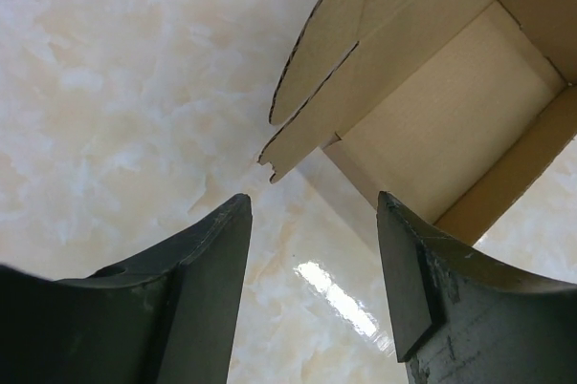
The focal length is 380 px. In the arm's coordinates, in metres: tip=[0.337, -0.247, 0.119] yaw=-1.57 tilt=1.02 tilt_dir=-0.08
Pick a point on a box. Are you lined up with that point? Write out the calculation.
Box: at (449, 66)
Going straight down, the gripper lands at: (294, 206)
Gap right in the picture ≈ 0.112 m
Gap up in the picture ≈ 0.101 m
Picture right, in the arm's axes = (cos(yaw), sin(yaw)) = (cos(-1.57), sin(-1.57)) = (0.001, -1.000)
Picture up, in the arm's axes = (-sin(yaw), cos(yaw)) = (1.000, 0.001)
Move = gap right * picture right + gap up * picture up = 0.112 * (0.001, -1.000) + 0.101 * (1.000, 0.001) = (0.101, -0.112) m
Goal = tip + move = (0.337, -0.247) + (0.101, -0.112) = (0.438, -0.359) m
Length of the move = sqrt(0.101^2 + (-0.112)^2) = 0.151 m
Lined up (within 0.02 m)? 0.151 >= 0.02, so no
